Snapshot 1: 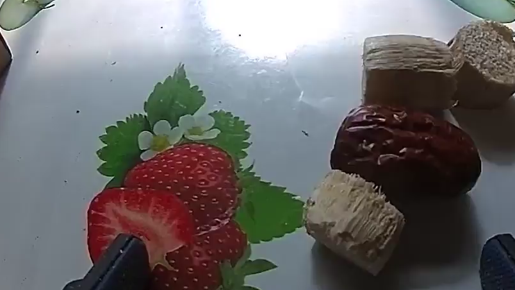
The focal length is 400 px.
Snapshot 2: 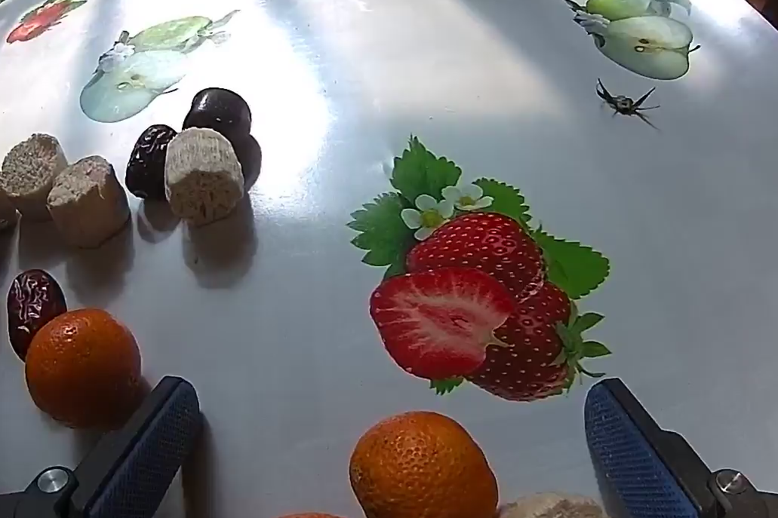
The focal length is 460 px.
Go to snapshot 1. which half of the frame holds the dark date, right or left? right
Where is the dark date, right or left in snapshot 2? left
